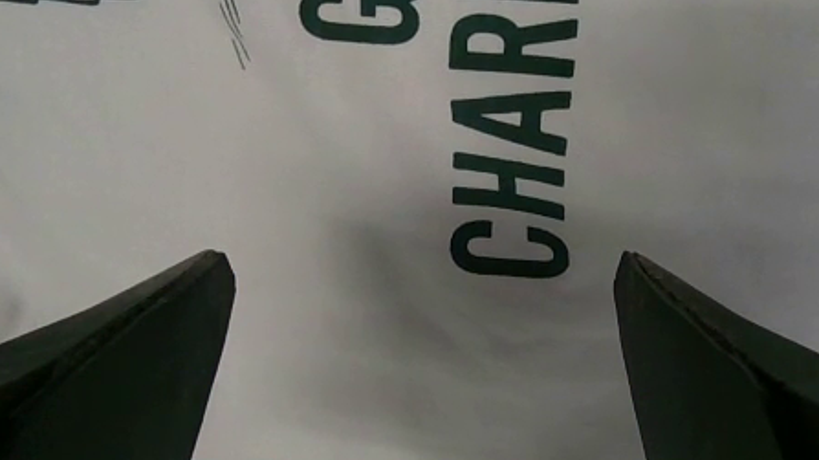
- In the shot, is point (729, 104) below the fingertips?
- No.
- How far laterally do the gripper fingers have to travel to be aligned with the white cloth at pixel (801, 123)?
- 8.4 centimetres to the right or so.
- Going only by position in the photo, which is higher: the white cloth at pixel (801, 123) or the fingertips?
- The white cloth at pixel (801, 123) is higher in the photo.
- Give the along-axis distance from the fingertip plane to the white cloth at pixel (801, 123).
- Something like 3.1 centimetres.
